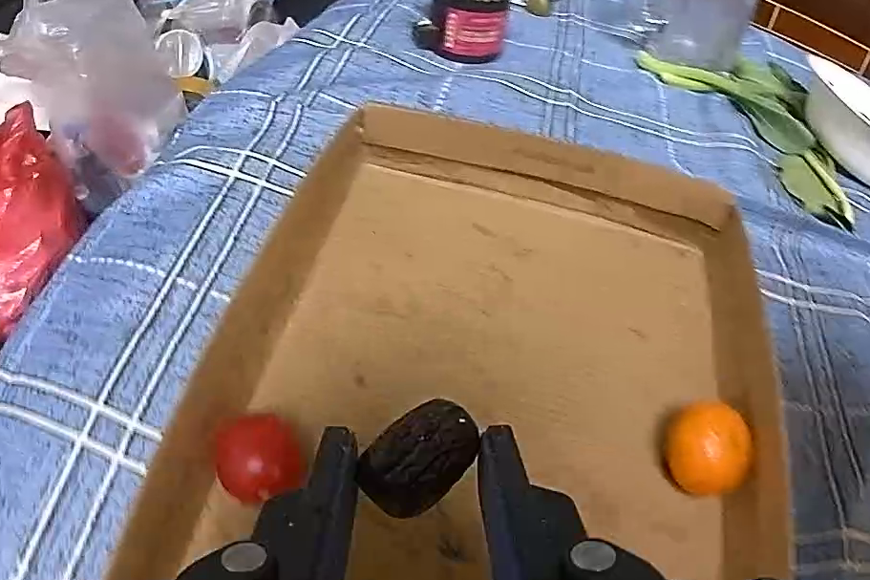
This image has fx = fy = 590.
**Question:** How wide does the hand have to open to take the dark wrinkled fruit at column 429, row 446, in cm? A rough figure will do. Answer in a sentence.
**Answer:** The span of the dark wrinkled fruit at column 429, row 446 from edge to edge is 2 cm.

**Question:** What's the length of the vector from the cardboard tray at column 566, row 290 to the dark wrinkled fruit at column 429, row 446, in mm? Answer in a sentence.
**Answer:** The estimated distance from the dark wrinkled fruit at column 429, row 446 to the cardboard tray at column 566, row 290 is 169 mm.

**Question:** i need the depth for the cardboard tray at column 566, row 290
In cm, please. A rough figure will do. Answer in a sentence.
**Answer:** The cardboard tray at column 566, row 290 is at a depth of 27 cm.

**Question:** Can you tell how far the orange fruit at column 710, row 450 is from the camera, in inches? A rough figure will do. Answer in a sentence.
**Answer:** The orange fruit at column 710, row 450 is at a depth of 7 in.

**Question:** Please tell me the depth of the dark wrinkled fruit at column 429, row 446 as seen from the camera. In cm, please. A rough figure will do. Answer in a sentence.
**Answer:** The dark wrinkled fruit at column 429, row 446 has a depth from the camera of 12 cm.

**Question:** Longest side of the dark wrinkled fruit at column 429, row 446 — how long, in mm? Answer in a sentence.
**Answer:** Measured along its longest side, the dark wrinkled fruit at column 429, row 446 is about 27 mm.

